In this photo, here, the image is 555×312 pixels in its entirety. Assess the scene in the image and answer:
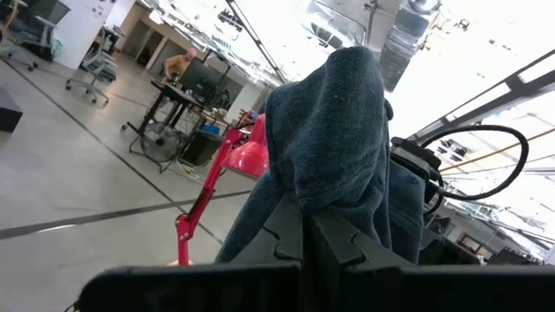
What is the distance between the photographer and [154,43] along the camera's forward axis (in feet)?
17.256

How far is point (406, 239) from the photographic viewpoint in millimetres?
133

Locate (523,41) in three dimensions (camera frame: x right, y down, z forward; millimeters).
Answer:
(1761, -850, 2010)

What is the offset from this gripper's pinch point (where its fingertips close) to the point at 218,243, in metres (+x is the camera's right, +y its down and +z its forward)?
(-0.684, 0.916, 2.992)

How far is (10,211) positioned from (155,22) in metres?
4.438

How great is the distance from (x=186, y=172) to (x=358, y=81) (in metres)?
4.427

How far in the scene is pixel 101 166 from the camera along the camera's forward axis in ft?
9.770

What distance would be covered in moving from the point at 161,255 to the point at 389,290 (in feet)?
8.569

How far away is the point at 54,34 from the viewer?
434.9 centimetres

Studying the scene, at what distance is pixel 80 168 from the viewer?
272.5 centimetres

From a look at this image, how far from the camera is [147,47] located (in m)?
5.296

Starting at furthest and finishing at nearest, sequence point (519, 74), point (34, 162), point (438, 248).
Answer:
point (34, 162) > point (519, 74) > point (438, 248)

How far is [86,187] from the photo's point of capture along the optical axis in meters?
2.509

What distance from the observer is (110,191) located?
105.15 inches

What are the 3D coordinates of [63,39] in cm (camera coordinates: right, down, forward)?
(-346.0, -190.9, 444.4)

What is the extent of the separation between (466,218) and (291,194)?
5241 mm

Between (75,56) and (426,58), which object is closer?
(426,58)

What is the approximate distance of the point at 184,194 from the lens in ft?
11.761

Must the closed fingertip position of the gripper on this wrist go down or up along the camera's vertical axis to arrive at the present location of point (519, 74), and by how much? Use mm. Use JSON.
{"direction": "up", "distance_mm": 487}

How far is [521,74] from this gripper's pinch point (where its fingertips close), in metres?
1.987

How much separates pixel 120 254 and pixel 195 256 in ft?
2.336

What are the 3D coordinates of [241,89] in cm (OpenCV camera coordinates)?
(-64.0, -114.9, 468.2)

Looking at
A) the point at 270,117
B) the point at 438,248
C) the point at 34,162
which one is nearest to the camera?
the point at 270,117

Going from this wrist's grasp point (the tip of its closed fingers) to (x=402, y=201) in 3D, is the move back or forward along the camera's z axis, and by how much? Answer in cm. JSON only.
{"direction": "forward", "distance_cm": 3.0}

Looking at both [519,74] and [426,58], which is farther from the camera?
[426,58]

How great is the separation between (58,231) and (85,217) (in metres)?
0.288
